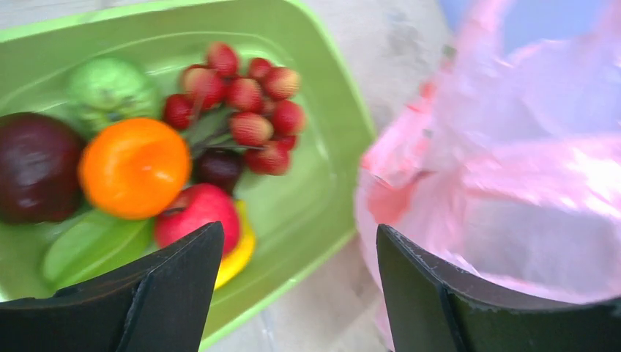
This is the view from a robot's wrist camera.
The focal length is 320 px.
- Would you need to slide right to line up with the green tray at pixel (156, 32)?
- Nope.
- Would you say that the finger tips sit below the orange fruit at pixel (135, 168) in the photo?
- Yep.
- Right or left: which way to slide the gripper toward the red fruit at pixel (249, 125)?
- Left.
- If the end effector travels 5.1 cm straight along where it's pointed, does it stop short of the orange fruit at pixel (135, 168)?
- Yep.
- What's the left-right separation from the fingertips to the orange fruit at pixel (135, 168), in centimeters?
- 13.1 cm left.
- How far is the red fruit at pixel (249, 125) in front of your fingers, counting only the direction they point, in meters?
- About 0.164 m.
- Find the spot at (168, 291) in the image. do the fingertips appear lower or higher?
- Higher.
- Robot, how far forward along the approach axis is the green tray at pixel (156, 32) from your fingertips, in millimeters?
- About 221 mm.
